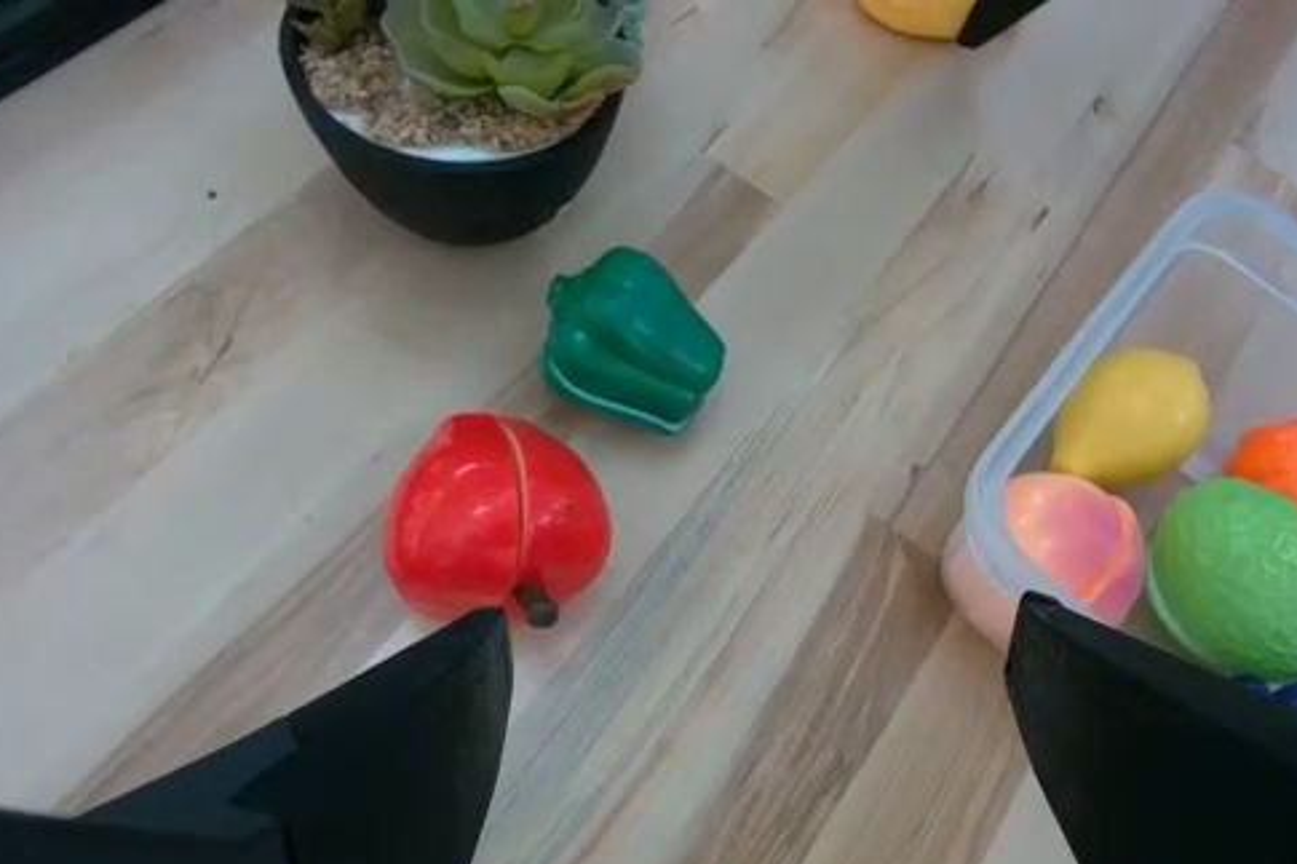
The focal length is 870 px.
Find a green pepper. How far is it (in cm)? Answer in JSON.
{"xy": [632, 357], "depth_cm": 25.5}
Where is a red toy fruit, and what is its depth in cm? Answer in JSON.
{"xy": [496, 533], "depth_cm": 21.4}
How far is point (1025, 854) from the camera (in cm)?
25.4
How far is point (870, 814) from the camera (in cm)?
25.1
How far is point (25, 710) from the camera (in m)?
0.225
